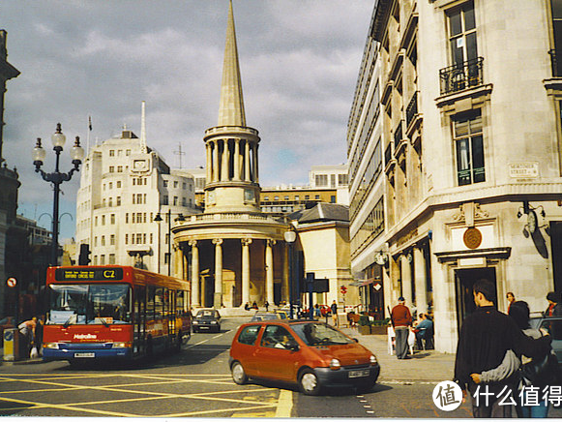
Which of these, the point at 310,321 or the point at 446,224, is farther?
the point at 446,224

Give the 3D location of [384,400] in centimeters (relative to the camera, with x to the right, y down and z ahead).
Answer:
(205, 375, 1163)

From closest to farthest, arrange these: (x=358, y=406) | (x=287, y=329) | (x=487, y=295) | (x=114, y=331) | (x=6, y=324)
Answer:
(x=487, y=295) < (x=358, y=406) < (x=287, y=329) < (x=114, y=331) < (x=6, y=324)

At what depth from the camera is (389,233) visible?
33217 mm

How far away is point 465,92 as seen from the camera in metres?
19.7

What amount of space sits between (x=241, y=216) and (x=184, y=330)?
150 ft

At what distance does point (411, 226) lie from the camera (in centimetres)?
2592

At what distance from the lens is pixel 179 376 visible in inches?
623

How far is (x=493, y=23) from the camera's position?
18.8m

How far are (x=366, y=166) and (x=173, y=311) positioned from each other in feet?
82.8

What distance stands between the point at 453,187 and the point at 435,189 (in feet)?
2.13

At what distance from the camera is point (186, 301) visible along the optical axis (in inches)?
1161

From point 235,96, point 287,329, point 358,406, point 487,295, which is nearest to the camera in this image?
point 487,295

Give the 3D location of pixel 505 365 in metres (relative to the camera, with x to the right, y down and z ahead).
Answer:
(2.52, 1.73, 6.58)

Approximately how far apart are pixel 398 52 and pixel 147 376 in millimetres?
18850

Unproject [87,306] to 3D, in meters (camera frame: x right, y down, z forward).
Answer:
(-5.97, 2.94, 18.19)

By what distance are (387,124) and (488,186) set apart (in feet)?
51.5

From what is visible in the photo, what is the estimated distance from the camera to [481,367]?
21.6 feet

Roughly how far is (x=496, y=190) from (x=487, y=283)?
1243 cm

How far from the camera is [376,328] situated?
31696 millimetres

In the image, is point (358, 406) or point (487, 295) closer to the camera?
point (487, 295)

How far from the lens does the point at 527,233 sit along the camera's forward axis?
18200 mm

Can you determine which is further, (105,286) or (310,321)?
(105,286)
